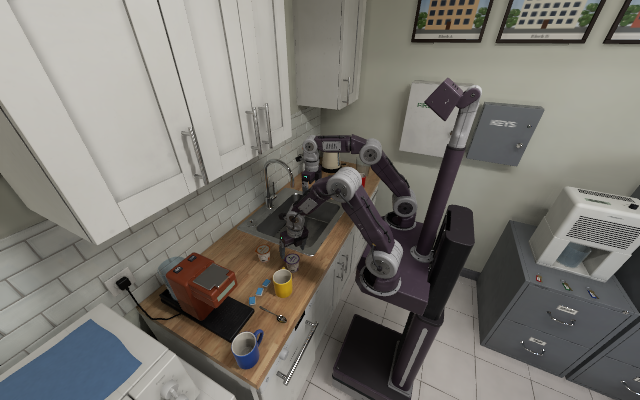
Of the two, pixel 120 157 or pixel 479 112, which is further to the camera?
pixel 479 112

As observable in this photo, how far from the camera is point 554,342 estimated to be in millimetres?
1485

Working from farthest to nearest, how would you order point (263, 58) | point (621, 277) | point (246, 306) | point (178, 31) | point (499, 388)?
point (499, 388) → point (621, 277) → point (246, 306) → point (263, 58) → point (178, 31)

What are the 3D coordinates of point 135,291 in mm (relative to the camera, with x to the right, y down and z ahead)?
(-746, 370, 987)

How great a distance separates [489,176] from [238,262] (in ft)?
5.889

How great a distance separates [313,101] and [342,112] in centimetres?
42.8

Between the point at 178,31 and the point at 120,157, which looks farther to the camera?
the point at 178,31

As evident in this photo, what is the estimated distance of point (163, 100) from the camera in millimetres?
590

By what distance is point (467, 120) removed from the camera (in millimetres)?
673

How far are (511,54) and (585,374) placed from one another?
1.985 meters

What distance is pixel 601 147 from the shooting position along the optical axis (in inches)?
56.59

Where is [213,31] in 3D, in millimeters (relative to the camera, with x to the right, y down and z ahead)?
(-293, -464, 673)

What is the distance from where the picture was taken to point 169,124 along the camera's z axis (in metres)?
0.617

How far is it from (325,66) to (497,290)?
1909 mm

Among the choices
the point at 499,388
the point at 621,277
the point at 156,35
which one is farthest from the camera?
the point at 499,388

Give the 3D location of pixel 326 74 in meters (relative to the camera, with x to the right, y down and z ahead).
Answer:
(0.041, -0.790, 1.537)

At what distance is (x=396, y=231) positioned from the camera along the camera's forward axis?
109.7 centimetres

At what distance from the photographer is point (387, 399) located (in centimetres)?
129.5

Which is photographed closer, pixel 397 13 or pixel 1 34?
pixel 1 34

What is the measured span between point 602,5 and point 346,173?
5.272 ft

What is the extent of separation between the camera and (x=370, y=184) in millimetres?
1875

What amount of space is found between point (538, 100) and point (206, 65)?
5.939 ft

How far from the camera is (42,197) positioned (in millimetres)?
538
